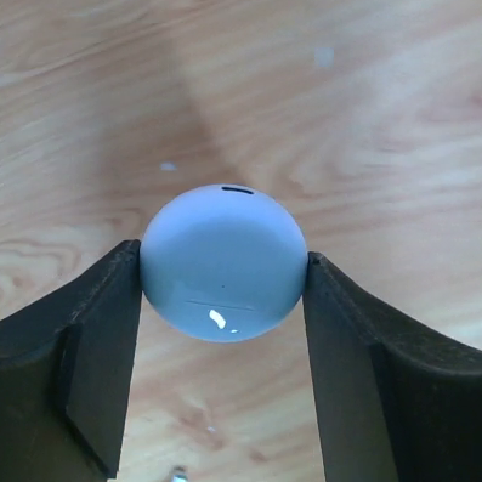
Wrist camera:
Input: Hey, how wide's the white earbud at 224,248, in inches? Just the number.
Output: 1.8
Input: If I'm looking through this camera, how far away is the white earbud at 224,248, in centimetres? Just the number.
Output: 12.5
